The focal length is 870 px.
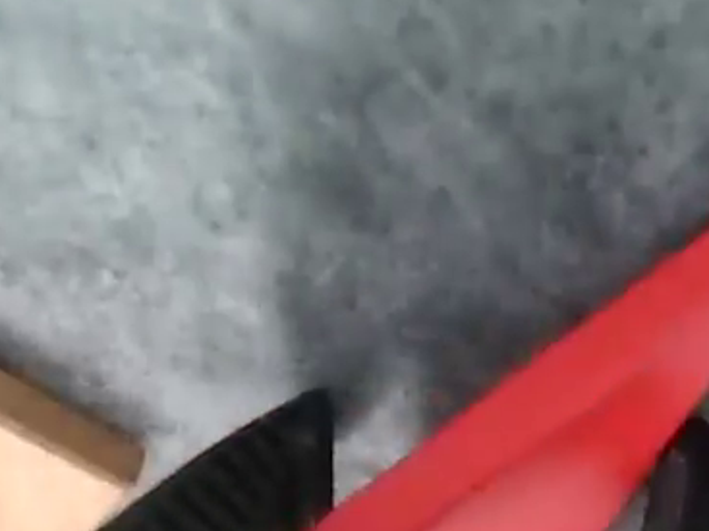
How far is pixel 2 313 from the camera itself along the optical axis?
0.12m

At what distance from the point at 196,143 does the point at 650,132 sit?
0.05 metres

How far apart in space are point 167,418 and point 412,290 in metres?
0.04

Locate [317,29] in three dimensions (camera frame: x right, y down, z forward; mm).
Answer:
(-4, -25, 91)

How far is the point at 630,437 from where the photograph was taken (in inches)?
4.24

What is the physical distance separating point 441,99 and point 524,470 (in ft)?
0.14

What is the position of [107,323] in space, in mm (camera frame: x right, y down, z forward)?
(-32, 8, 114)

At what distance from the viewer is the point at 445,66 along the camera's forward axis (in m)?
0.09

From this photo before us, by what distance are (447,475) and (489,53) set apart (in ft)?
0.16

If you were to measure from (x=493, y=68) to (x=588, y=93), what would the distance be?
10mm

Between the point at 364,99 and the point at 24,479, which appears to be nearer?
the point at 364,99

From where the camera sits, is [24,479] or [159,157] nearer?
[159,157]

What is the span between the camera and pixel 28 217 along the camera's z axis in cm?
10.7

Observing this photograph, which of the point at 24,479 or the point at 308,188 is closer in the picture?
the point at 308,188

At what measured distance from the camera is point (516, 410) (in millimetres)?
100

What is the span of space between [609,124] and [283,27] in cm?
3.6

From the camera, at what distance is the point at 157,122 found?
9.9 cm

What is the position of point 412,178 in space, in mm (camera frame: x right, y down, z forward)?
(7, -10, 99)

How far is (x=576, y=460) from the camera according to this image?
10.5 cm

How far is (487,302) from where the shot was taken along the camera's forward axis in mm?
108

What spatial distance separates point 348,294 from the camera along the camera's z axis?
0.357 feet
